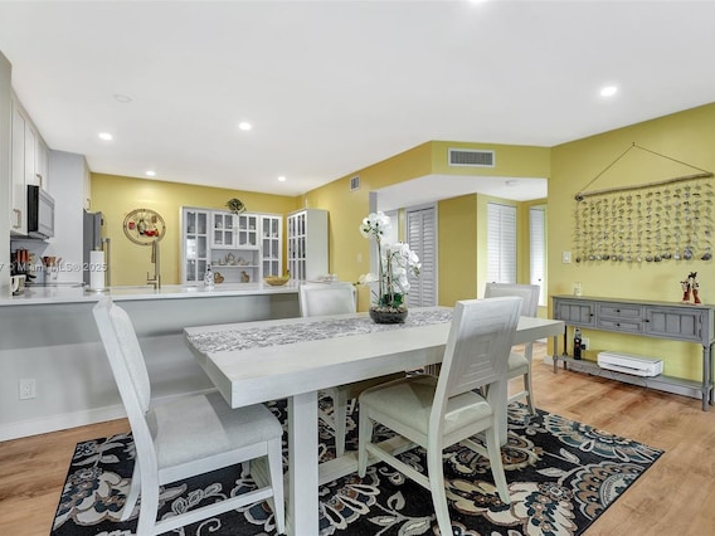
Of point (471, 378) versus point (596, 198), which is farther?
point (596, 198)

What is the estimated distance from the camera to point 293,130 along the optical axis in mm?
3479

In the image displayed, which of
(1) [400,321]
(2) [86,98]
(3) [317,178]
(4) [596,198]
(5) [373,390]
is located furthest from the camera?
(3) [317,178]

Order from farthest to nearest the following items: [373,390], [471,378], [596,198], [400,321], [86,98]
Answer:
[596,198], [86,98], [400,321], [373,390], [471,378]

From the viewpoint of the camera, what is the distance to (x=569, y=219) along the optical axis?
3.99 metres

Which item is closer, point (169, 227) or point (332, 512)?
point (332, 512)

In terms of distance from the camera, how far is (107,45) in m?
2.12

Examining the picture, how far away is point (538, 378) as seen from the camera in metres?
3.64

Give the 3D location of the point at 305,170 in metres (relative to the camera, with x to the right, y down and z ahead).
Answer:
(-0.72, -1.33, 4.93)

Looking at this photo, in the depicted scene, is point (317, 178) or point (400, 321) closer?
point (400, 321)

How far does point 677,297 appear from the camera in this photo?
325 centimetres

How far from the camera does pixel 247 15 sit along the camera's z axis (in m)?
1.89

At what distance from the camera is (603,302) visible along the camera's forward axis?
344 centimetres

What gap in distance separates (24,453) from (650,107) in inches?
202

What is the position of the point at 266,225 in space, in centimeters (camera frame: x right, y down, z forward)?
(-154, -71, 608)

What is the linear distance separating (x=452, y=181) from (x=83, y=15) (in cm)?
352

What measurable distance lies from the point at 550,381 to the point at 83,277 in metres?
5.22

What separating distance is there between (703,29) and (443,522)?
9.49 feet

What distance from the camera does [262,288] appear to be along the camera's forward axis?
10.1 ft

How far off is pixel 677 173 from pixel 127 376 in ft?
14.0

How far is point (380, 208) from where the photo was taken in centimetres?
594

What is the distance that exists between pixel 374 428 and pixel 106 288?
87.7 inches

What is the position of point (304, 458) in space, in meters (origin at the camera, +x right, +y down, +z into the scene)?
(-0.20, 0.72, 1.37)
